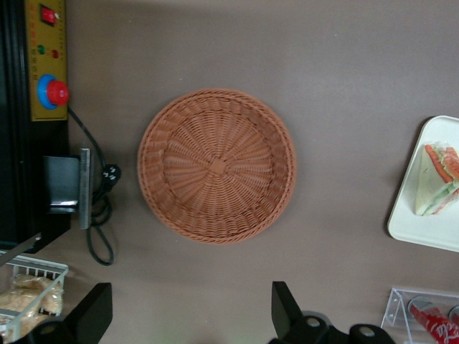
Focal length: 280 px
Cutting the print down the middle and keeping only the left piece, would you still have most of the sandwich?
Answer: no
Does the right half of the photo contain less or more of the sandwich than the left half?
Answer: more
